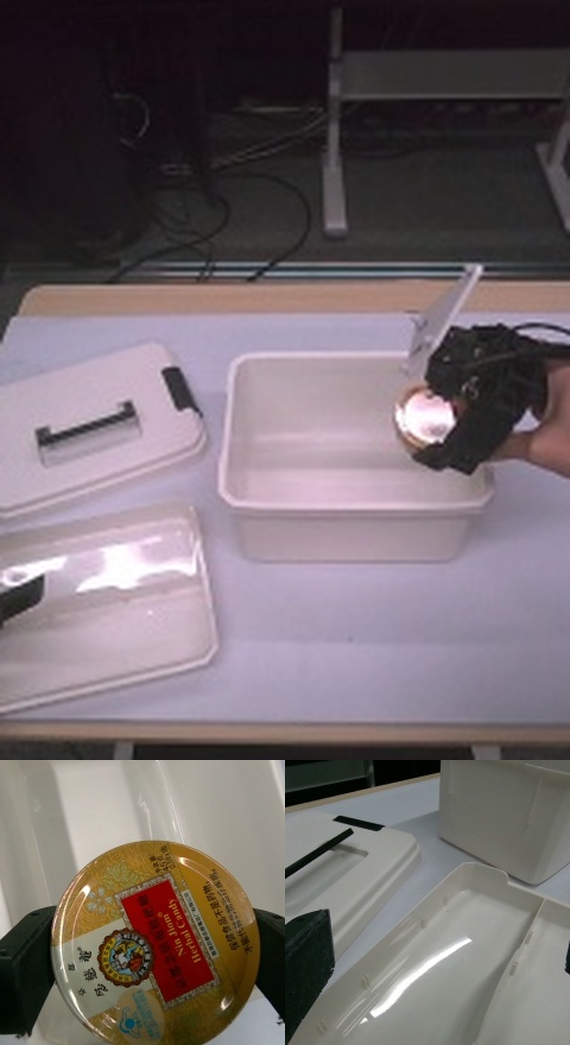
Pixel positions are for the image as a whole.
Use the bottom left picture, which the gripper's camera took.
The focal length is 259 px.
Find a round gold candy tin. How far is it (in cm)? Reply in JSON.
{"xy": [156, 943], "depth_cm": 8.0}
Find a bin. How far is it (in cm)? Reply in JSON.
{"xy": [123, 814], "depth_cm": 27.2}
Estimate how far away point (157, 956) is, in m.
0.08
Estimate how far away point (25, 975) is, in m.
0.07
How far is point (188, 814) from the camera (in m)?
0.28
